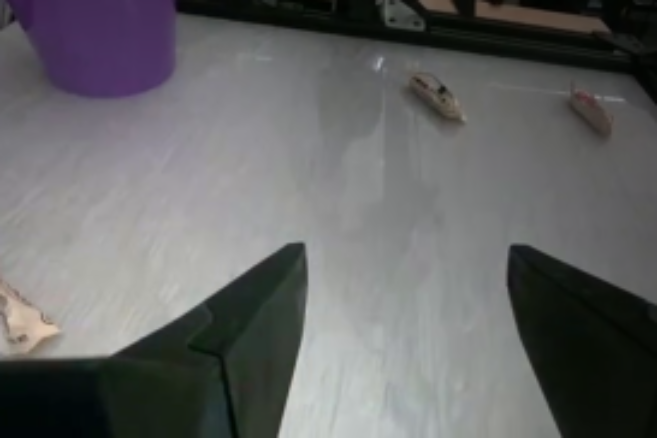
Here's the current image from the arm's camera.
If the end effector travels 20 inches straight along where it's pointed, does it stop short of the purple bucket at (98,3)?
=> no
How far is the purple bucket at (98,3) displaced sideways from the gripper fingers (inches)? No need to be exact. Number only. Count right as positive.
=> -8
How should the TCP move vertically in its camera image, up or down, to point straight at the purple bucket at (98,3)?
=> up
